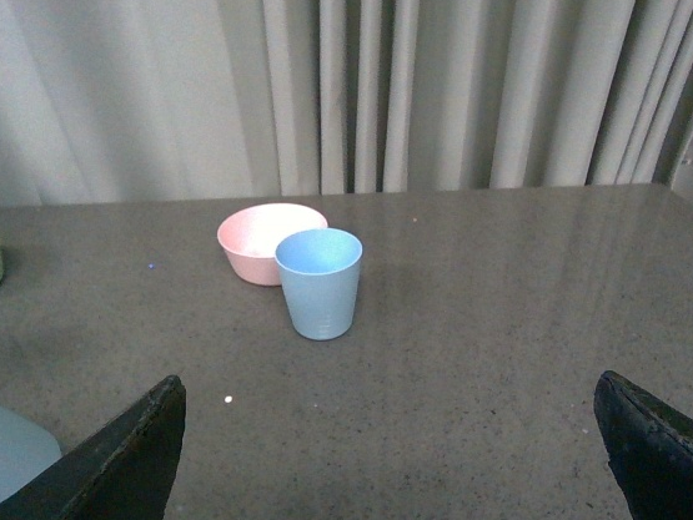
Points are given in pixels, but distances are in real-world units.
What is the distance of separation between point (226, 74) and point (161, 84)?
0.086 metres

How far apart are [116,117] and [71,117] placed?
2.17 inches

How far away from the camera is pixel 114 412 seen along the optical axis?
1.258ft

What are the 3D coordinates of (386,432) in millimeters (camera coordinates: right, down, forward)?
(30, 127, 363)

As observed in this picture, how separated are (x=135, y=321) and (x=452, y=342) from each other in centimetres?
30.3

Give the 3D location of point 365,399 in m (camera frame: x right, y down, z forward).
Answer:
(0.015, 0.111, 0.390)

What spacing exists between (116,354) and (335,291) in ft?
0.676

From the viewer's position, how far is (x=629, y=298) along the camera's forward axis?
1.630 feet

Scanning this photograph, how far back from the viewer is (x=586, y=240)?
1.964ft

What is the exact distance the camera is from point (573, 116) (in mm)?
664

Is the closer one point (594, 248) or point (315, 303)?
point (315, 303)

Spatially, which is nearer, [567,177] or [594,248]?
[594,248]

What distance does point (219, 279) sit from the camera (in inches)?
21.18

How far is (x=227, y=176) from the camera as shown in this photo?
70.1cm

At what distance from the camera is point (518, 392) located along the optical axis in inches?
15.50

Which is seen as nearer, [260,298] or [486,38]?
[260,298]

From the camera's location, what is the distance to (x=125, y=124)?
665mm

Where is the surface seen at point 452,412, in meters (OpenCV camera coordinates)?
(0.082, 0.117, 0.378)

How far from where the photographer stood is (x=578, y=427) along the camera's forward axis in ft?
1.191

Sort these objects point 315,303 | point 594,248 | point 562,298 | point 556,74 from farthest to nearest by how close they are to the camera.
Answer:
1. point 556,74
2. point 594,248
3. point 562,298
4. point 315,303

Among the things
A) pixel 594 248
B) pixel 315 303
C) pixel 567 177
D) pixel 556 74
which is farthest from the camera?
pixel 567 177

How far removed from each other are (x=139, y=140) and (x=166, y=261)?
20.8cm

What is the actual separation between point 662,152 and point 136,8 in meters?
0.714
